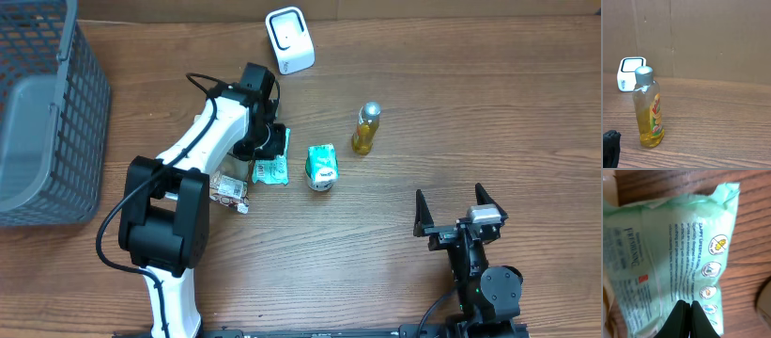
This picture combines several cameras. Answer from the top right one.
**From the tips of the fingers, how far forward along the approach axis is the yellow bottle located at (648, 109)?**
~16.5cm.

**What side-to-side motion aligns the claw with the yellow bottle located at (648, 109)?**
Left by 9.6cm.

